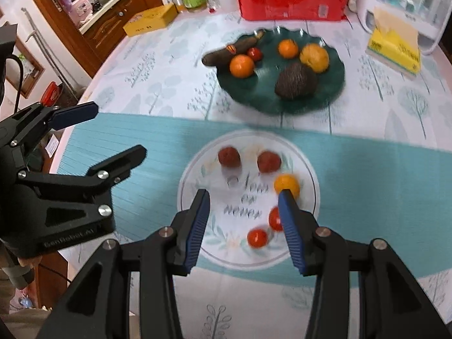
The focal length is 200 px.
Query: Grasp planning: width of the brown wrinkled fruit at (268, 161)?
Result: 3.3 centimeters
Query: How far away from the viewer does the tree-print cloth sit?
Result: 41.2 centimeters
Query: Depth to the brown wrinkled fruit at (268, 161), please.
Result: 25.7 centimeters
